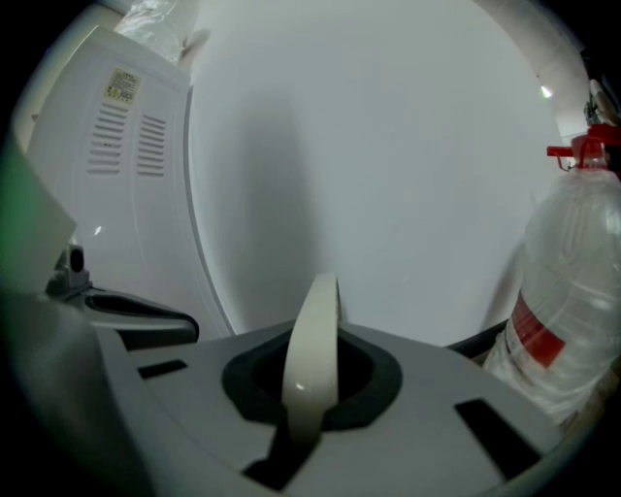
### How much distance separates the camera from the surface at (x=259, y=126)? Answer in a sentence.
The camera sees the surface at (x=259, y=126) at a depth of 189 millimeters.

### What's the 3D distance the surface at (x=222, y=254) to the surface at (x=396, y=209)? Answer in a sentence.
The surface at (x=396, y=209) lies at a distance from the surface at (x=222, y=254) of about 304 millimeters.

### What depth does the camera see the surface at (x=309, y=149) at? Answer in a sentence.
The distance between the lens and the surface at (x=309, y=149) is 189 millimeters.

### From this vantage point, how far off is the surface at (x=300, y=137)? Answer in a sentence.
From the viewpoint of this photo, the surface at (x=300, y=137) is 186 millimeters away.

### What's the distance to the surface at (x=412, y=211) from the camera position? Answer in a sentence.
The surface at (x=412, y=211) lies at roughly 188 millimeters from the camera.

